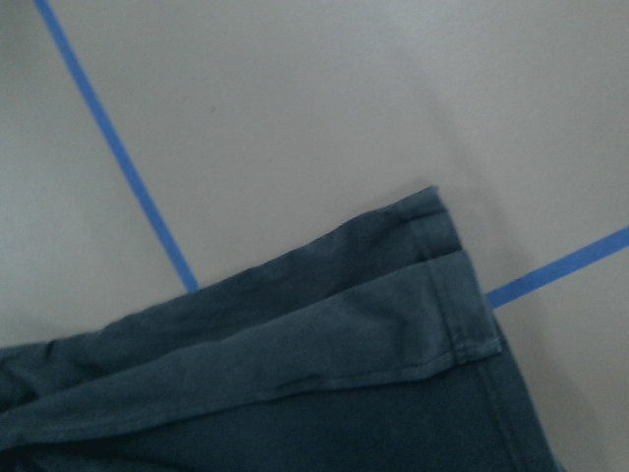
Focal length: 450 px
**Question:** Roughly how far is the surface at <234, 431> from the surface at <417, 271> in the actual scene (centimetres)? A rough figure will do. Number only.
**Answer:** 16

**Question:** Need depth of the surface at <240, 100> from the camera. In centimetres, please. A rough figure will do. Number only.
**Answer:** 29

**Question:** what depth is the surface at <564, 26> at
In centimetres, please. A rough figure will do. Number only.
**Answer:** 25

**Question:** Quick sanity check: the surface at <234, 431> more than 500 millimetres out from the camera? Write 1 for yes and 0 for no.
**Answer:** 0

